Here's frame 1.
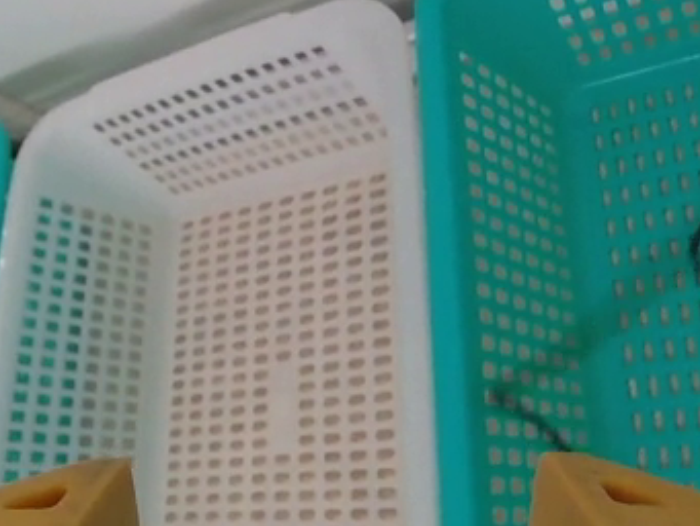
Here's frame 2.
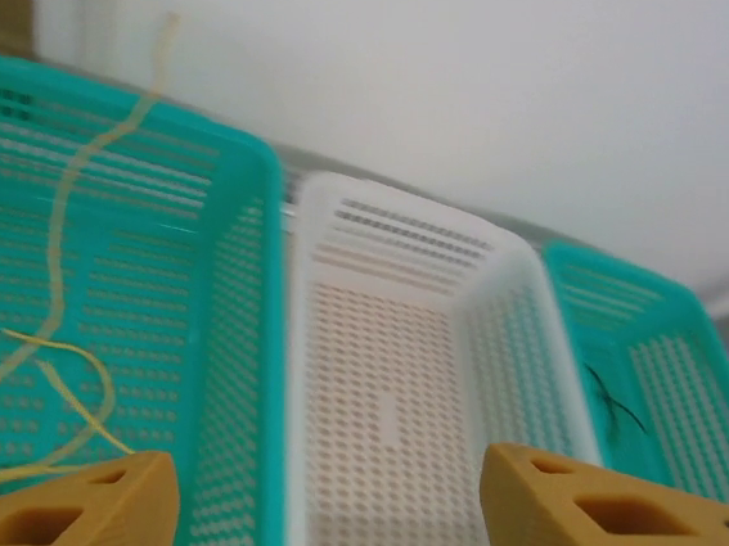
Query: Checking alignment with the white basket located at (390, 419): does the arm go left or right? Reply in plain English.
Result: Should be right.
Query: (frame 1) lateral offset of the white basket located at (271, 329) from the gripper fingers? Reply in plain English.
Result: About 0.037 metres left.
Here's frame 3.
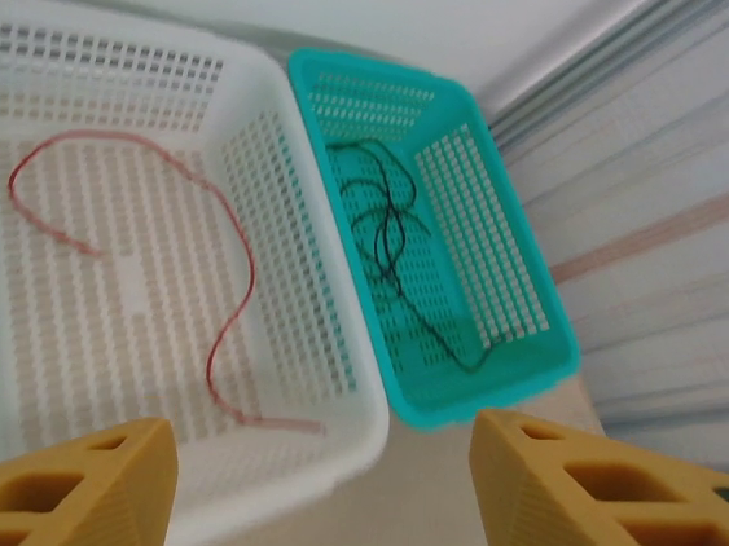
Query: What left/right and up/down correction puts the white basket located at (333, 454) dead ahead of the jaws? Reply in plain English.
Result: Slide 0.010 metres right and 0.192 metres down.
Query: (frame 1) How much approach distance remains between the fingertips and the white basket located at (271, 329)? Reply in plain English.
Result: 0.319 metres.
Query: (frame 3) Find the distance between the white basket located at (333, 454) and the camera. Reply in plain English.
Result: Maybe 0.329 metres.
